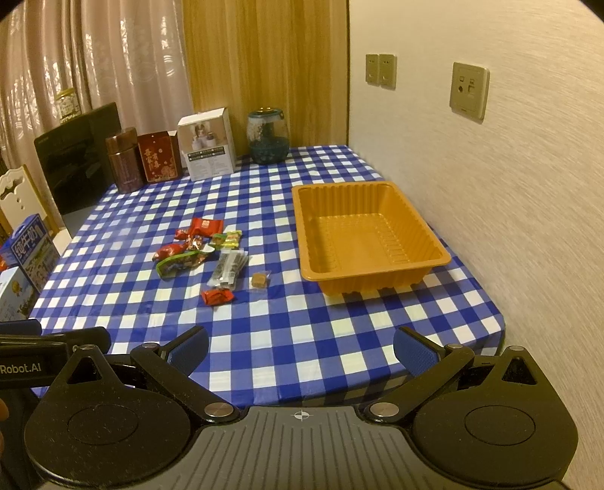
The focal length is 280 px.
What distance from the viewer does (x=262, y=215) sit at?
0.597m

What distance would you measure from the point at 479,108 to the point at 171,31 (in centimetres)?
166.2

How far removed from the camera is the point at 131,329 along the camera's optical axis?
1.227 feet

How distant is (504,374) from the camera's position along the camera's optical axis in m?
0.063

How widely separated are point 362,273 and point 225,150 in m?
0.572

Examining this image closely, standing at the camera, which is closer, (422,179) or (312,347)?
(312,347)

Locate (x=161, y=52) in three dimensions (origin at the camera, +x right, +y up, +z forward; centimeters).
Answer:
(-79.7, 120.4, 116.9)

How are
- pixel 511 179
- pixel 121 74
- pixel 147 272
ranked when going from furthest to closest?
pixel 121 74 > pixel 147 272 > pixel 511 179

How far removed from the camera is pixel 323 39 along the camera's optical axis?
679 mm

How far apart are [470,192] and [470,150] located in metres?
0.070

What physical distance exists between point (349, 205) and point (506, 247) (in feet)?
1.052

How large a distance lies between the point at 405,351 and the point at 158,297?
1.385 feet

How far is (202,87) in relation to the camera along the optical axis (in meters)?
0.713

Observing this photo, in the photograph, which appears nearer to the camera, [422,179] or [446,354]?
[446,354]

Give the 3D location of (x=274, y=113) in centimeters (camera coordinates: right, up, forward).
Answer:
(-6.8, 41.2, 72.1)

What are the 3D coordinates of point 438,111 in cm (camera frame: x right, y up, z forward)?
(25.6, 27.4, 42.5)

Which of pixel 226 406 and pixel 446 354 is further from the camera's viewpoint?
pixel 446 354

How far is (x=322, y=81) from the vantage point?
77.2 centimetres

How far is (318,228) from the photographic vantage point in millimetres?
546

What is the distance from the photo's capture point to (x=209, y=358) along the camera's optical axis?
0.339 m

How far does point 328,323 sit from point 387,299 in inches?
3.82

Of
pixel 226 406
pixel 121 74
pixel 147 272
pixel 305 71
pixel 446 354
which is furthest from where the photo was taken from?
pixel 121 74

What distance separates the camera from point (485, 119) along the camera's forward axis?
1.046 feet
